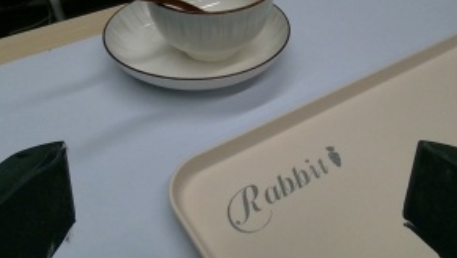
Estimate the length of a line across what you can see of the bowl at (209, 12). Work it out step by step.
True span ≈ 10.0 cm
Edges: (149, 12), (269, 12)
Span in the image = 269 − 149 = 120 px
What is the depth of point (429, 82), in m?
0.312
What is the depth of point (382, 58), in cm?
34.1
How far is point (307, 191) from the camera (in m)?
0.233
